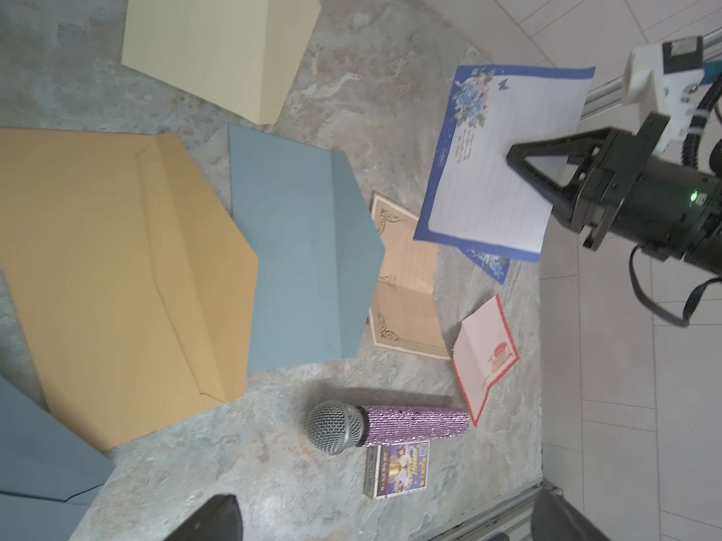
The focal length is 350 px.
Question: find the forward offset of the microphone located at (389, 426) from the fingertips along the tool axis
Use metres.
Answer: 0.227 m

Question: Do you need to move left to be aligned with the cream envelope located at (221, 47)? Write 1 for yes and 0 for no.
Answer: 1

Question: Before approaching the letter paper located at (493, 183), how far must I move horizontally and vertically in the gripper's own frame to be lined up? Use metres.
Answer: right: 0.094 m and up: 0.039 m

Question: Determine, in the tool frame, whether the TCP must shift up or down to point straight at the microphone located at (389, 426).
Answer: down

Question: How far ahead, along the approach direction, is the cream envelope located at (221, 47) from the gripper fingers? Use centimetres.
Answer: 32.5 cm

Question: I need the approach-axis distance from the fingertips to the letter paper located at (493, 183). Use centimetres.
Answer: 26.5 cm

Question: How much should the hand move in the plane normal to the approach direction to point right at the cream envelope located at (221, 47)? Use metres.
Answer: left: 0.152 m and up: 0.142 m

